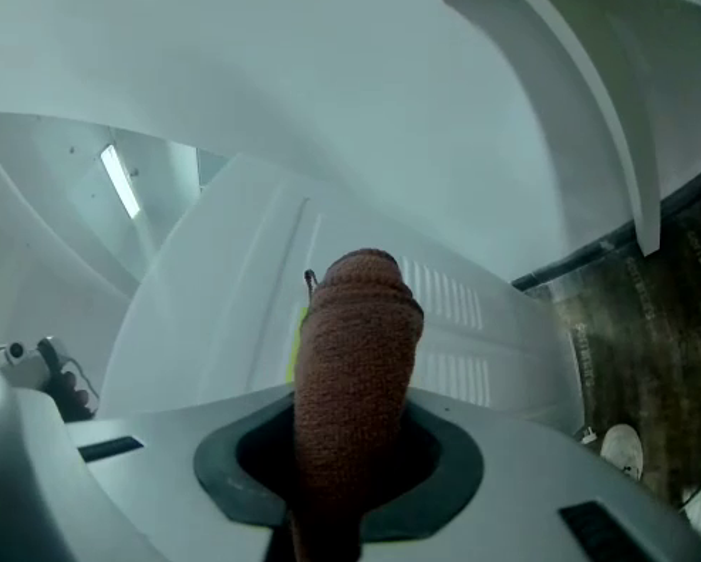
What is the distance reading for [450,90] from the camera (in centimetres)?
21.1

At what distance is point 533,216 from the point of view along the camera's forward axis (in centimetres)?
35.9

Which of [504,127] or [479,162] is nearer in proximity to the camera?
[504,127]

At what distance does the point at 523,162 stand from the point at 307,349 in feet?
1.376

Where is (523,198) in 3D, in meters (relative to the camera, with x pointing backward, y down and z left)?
(-0.331, -0.153, -0.329)

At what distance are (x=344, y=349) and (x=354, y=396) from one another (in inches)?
0.63

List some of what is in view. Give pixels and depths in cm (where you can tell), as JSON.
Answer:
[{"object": "cloth", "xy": [359, 337], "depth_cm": 7.2}, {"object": "water dispenser", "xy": [231, 300]}]

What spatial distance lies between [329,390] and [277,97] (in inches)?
14.20

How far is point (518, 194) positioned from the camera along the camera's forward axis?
1.070 feet

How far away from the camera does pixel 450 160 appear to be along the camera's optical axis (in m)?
0.302

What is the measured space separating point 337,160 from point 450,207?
22.9 centimetres

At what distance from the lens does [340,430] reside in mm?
64

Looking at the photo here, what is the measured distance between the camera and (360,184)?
1.217ft

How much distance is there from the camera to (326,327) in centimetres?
7.6

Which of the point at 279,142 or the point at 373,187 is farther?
the point at 373,187

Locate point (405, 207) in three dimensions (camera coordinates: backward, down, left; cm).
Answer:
(-40.4, -14.5, -11.0)

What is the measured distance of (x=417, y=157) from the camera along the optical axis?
30.9 cm

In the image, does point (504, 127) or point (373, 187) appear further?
point (373, 187)
